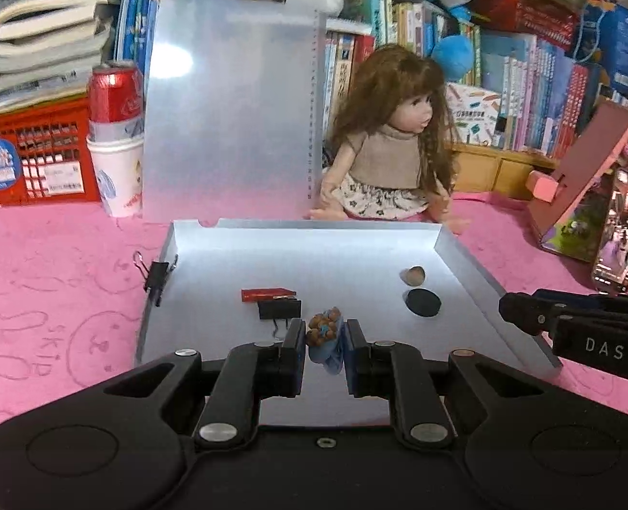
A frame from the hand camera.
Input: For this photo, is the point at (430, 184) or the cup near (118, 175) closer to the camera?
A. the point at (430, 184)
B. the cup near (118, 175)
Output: B
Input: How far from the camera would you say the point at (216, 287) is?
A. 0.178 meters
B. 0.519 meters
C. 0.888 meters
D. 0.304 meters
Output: D
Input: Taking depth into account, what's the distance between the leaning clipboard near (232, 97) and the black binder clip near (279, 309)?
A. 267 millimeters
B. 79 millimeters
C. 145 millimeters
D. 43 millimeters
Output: A
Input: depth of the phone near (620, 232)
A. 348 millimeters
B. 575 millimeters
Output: A
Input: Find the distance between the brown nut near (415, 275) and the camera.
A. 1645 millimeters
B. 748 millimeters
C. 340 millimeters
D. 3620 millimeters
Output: C
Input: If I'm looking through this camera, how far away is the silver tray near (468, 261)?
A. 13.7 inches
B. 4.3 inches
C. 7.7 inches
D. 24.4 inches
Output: A
